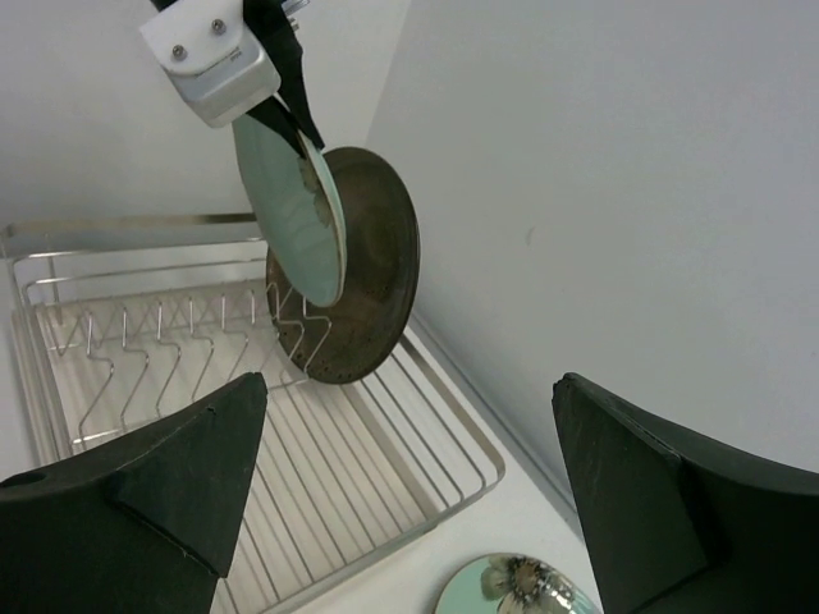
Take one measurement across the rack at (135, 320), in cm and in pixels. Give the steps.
Physical size ≈ 45.6 cm
Edge pixels: (25, 223), (399, 547)
Size in pixels = sqrt((399 - 25)^2 + (547 - 223)^2) = 495 px
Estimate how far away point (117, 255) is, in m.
0.60
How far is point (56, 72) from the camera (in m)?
0.57
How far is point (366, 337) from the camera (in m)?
0.48
